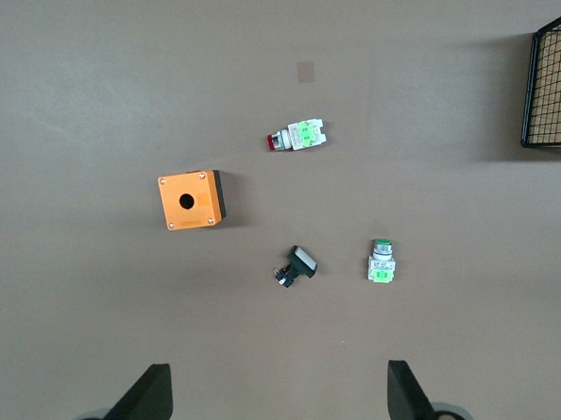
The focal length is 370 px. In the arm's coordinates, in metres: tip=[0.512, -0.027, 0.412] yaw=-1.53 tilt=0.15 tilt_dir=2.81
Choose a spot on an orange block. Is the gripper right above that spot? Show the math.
Orange block: pixel (192, 195)
Where the gripper would land: (312, 210)
Offset right in the image ≈ -0.167 m
Offset up in the image ≈ 0.033 m
Image right, in the arm's axes = (cos(yaw), sin(yaw)) = (cos(-1.53), sin(-1.53)) = (0.041, -0.999)
Image up, in the arm's axes = (-sin(yaw), cos(yaw)) = (0.999, 0.041)
Move = offset right × image right + offset up × image up = -0.167 × (0.041, -0.999) + 0.033 × (0.999, 0.041) = (0.026, 0.168) m
Goal = tip + move = (0.512, -0.027) + (0.026, 0.168) = (0.538, 0.141) m
Length of the move = √(0.026² + 0.168²) = 0.170 m
Lined up (within 0.02 m)? 0.170 ≥ 0.02, so no
